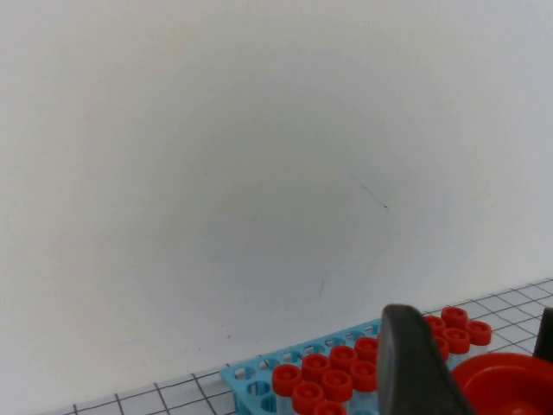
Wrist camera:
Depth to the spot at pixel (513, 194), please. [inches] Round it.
Maybe 35 in.
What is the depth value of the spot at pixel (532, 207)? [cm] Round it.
Roughly 91 cm from the viewpoint.
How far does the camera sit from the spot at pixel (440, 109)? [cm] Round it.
76 cm.
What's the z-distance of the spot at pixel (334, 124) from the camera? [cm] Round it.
I'd say 69 cm.
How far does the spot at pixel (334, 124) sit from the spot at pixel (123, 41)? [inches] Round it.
roughly 11 in
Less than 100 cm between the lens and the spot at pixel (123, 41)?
Yes
